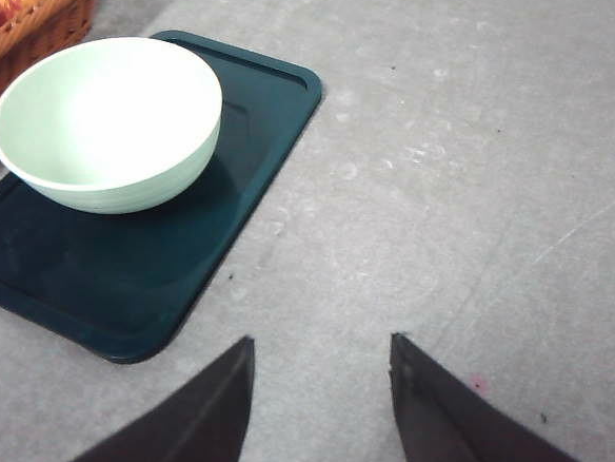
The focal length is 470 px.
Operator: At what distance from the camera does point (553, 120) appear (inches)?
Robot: 15.1 inches
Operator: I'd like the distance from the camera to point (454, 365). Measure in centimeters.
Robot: 27.2 centimeters
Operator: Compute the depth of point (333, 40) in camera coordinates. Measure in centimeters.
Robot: 43.7 centimeters
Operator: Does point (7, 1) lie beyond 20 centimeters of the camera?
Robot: yep
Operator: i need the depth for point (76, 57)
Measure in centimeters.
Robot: 32.7 centimeters
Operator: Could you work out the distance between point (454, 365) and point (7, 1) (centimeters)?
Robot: 40.5 centimeters
